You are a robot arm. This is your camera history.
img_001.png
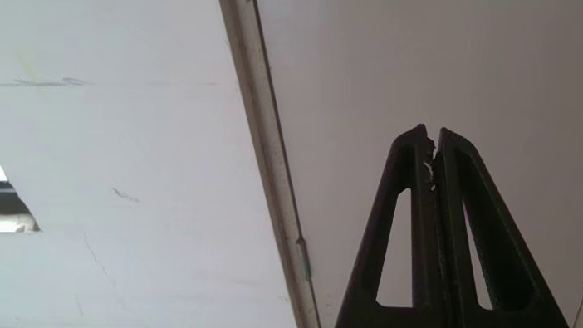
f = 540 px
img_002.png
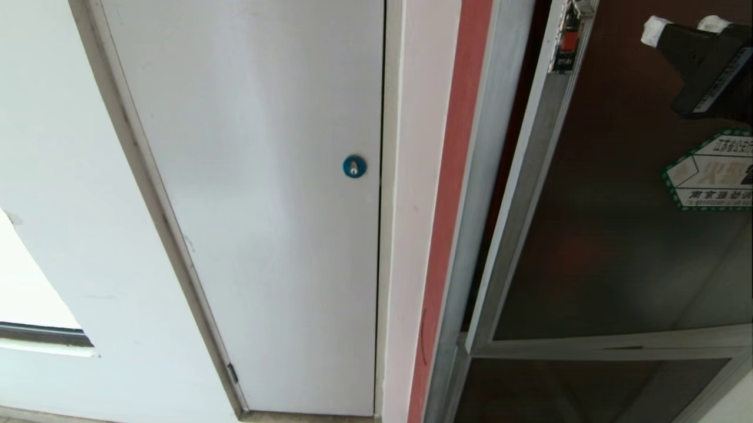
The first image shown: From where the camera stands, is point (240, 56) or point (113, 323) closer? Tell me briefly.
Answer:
Looks like point (240, 56).
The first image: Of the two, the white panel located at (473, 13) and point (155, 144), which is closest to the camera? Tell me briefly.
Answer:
Looks like the white panel located at (473, 13).
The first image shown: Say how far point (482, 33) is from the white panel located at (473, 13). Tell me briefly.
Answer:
They're about 29mm apart.
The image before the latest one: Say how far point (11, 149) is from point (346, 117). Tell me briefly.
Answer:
Straight line: 485mm.
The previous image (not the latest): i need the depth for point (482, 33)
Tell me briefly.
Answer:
Depth: 623mm.
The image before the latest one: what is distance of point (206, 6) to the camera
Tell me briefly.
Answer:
That's 641mm.
